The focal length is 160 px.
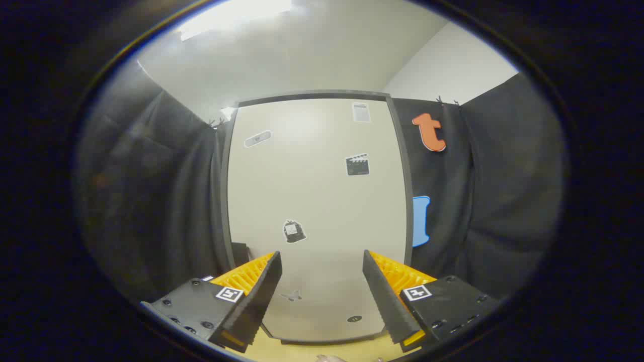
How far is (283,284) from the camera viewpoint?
0.27 metres

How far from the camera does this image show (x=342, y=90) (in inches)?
13.17

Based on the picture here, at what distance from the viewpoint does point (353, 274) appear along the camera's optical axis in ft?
0.91

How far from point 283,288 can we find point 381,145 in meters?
0.39

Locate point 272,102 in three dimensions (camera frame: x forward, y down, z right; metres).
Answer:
(0.323, -0.227, -0.125)

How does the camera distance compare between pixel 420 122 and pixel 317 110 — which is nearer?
pixel 317 110

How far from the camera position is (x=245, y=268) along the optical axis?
0.337 feet

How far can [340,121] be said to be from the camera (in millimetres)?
320

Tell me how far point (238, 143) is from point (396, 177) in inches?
13.25

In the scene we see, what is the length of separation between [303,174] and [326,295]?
0.943 feet

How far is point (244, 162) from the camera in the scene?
299mm

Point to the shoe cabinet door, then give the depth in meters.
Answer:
(314, 201), 0.294 meters

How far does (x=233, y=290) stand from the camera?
0.207ft

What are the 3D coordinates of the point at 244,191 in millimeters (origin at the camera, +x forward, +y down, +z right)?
(291, 9, -158)

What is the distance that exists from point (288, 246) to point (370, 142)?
11.12 inches

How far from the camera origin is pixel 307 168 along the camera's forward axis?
0.990 ft

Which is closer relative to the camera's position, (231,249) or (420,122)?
(231,249)
